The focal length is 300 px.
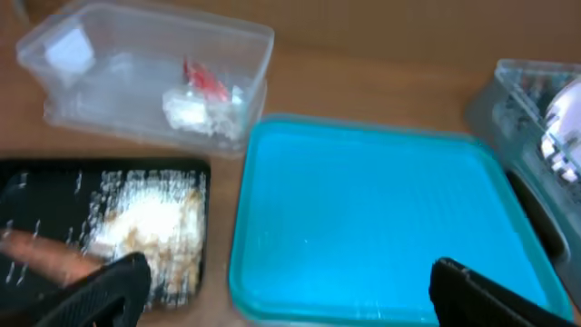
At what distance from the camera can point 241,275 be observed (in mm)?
340

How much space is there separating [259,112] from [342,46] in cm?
27.6

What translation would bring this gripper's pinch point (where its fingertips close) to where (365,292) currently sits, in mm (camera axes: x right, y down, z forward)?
(88, 117, 250)

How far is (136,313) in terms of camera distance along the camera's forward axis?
88mm

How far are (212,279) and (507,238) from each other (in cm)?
40.7

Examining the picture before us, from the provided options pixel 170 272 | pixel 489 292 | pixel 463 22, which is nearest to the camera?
pixel 489 292

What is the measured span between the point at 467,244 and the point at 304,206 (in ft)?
0.752

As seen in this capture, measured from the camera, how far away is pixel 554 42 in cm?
62.0

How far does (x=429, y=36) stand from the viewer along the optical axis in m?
0.615

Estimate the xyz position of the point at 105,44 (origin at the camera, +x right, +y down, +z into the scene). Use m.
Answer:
(-0.319, -0.206, 0.502)

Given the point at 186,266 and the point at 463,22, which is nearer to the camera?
the point at 186,266

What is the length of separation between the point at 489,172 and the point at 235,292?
44.2 cm

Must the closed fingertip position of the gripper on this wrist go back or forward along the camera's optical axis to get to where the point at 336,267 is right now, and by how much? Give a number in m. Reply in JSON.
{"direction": "forward", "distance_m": 0.265}

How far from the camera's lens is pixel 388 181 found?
0.454 m

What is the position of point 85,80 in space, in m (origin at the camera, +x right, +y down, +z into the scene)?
(-0.264, -0.109, 0.376)

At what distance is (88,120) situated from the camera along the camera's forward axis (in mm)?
436

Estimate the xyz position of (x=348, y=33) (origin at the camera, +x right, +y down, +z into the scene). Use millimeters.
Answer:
(119, -275, 613)

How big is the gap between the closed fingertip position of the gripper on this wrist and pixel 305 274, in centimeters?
27.4

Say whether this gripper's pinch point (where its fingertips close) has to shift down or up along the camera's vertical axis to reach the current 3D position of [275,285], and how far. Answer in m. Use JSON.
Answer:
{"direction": "down", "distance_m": 0.105}

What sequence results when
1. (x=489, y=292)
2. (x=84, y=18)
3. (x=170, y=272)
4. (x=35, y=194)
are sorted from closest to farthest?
(x=489, y=292) < (x=170, y=272) < (x=35, y=194) < (x=84, y=18)

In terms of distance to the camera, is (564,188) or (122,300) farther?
(564,188)

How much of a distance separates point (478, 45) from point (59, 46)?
0.768 meters

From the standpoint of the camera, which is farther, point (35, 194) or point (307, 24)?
point (307, 24)

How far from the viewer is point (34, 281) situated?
1.021 feet

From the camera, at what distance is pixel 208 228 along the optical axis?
1.227 feet

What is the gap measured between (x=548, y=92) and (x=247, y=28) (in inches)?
23.69

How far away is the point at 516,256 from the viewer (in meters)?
0.399
